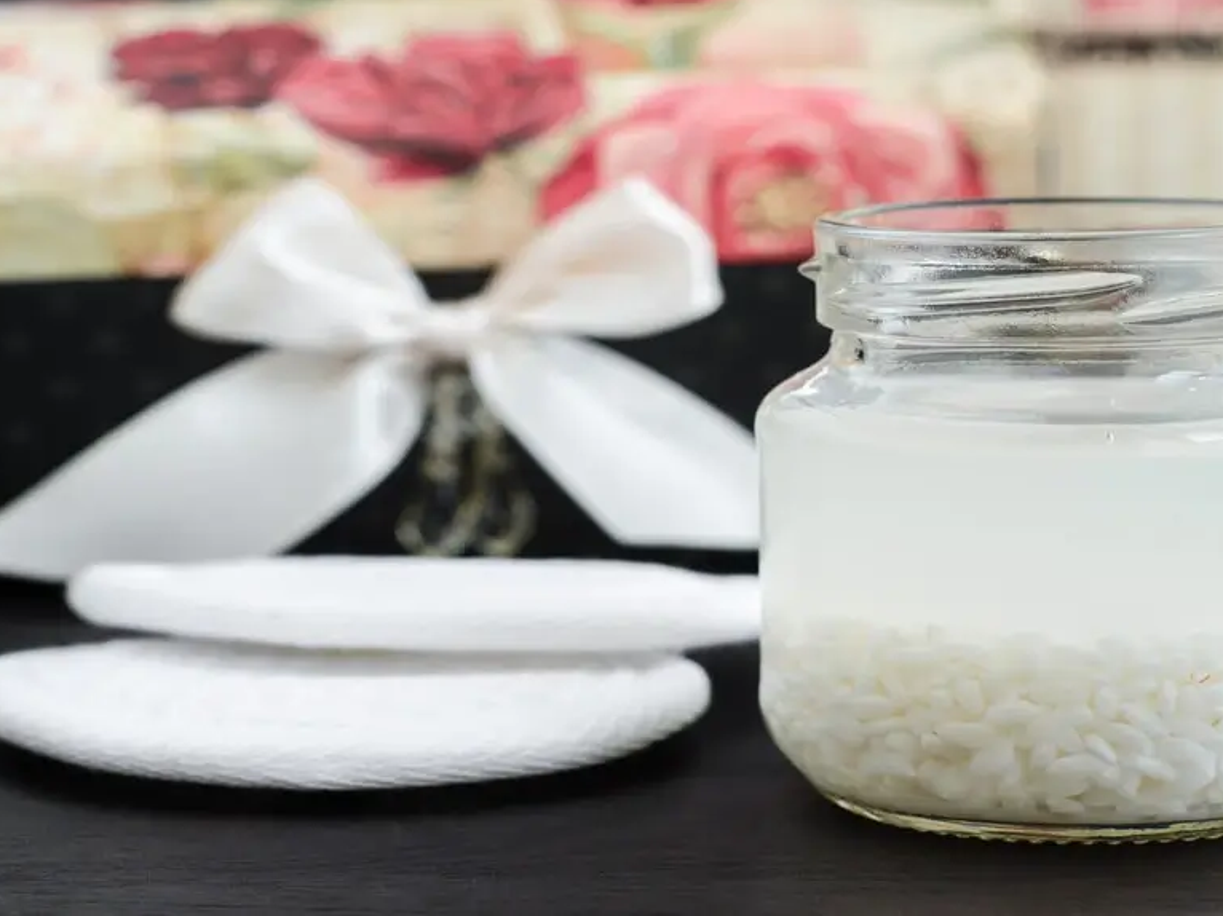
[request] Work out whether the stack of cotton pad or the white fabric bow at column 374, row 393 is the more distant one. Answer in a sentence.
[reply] Out of the stack of cotton pad and the white fabric bow at column 374, row 393, the one further from the camera is the white fabric bow.
